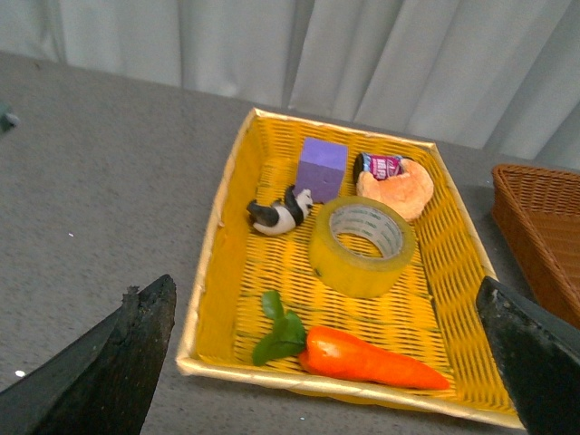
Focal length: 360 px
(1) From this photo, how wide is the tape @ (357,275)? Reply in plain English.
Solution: Measured across, the tape @ (357,275) comes to 100 mm.
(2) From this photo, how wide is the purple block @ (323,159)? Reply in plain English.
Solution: Measured across, the purple block @ (323,159) comes to 57 mm.
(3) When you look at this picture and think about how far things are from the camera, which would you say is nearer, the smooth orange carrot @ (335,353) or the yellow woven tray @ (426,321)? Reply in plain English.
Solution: The smooth orange carrot @ (335,353) and the yellow woven tray @ (426,321) differ in depth, and the closer of them is the smooth orange carrot.
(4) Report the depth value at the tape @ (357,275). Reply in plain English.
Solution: The range from the camera to the tape @ (357,275) is 361 mm.
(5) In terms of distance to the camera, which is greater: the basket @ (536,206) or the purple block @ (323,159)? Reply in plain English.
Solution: Seen from the camera, of the basket @ (536,206) and the purple block @ (323,159) the further one is the basket.
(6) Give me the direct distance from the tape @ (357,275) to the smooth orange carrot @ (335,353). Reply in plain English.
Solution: The tape @ (357,275) and the smooth orange carrot @ (335,353) are 86 mm apart.
